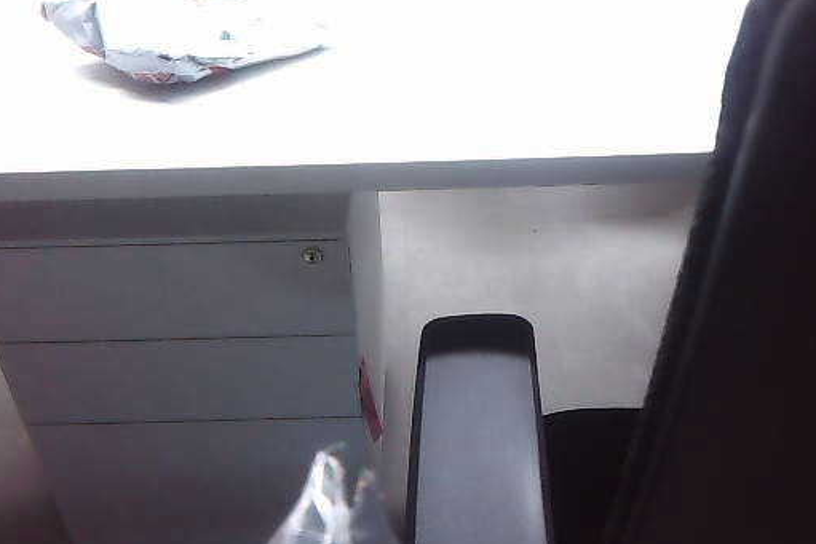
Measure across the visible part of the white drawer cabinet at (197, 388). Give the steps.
Physical size ≈ 39.9 cm
Endpoints: (14, 395), (357, 382)
Apparent size = √((357 - 14)² + (395 - 382)²) = 343 px
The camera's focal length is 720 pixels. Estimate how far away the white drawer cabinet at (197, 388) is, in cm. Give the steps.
Distance = focal length × physical size / apparent size = 720 × 39.9 / 343 = 83.8 cm
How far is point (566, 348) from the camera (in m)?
1.532
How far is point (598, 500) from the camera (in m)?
0.603
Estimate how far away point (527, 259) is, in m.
1.825
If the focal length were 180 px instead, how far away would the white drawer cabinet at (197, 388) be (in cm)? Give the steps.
Distance = focal length × physical size / apparent size = 180 × 39.9 / 343 = 20.9 cm
